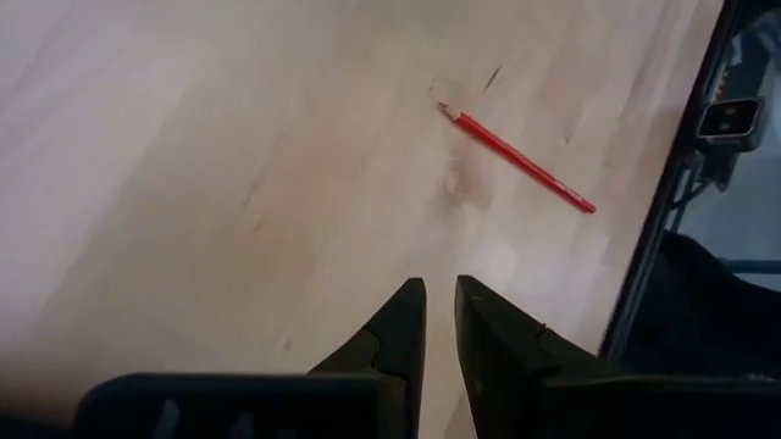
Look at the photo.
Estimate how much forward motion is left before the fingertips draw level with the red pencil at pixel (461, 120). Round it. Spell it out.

seventeen centimetres

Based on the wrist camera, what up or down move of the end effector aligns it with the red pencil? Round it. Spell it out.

three centimetres up

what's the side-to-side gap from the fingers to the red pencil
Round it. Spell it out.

three centimetres to the right

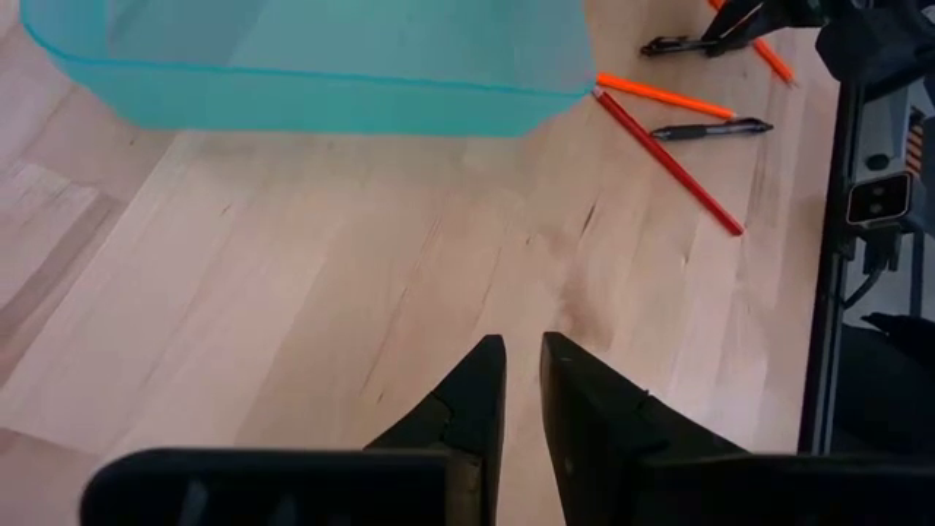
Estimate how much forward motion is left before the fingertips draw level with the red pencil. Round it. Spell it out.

twenty-eight centimetres

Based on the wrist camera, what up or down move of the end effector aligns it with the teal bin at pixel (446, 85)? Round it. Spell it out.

six centimetres up

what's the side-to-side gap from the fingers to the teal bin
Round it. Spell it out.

two centimetres to the left

